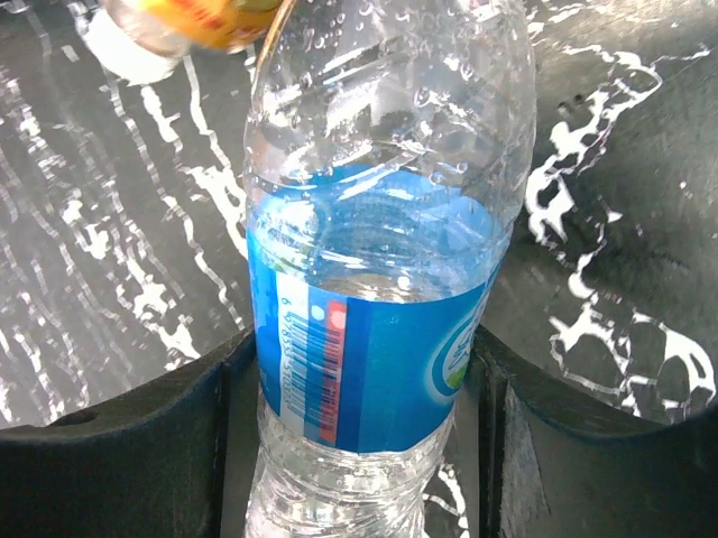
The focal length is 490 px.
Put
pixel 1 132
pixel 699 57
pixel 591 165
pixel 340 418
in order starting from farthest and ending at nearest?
1. pixel 1 132
2. pixel 591 165
3. pixel 699 57
4. pixel 340 418

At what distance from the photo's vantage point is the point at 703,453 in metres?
0.03

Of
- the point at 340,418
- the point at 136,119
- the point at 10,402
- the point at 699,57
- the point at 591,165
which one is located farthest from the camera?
the point at 10,402

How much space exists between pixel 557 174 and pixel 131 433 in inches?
5.83

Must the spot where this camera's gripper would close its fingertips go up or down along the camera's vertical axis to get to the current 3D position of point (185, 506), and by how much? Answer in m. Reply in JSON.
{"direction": "down", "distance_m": 0.018}

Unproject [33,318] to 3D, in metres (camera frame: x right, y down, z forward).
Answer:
(-0.269, 0.041, 0.417)

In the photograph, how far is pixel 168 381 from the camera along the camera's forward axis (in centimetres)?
9.4

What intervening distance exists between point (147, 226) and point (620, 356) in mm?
256

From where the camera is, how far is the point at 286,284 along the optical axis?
89mm

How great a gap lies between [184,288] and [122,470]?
0.25 m

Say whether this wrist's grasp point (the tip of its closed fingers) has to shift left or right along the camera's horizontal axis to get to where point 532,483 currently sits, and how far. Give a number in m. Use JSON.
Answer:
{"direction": "right", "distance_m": 0.022}

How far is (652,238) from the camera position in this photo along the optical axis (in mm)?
155

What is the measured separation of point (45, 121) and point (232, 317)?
6.54 inches

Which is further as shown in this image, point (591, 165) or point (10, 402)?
point (10, 402)

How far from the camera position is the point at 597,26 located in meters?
0.14

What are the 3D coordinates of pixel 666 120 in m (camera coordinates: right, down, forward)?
(0.093, -0.045, 0.141)

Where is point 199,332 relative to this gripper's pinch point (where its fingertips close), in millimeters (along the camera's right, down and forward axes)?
(-99, 20, 156)

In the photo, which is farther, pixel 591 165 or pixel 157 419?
pixel 591 165

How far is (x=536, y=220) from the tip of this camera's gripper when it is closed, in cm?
7.6

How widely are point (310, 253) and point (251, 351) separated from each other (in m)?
0.04

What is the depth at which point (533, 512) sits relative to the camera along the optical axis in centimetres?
6.4

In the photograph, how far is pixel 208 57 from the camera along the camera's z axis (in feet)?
0.73

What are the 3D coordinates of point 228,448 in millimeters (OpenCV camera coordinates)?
(-25, 35, 96)

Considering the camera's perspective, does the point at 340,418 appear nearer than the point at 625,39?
Yes

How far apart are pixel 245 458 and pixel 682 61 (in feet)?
0.52

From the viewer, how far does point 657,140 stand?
14.4 centimetres

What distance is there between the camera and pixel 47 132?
12.05 inches
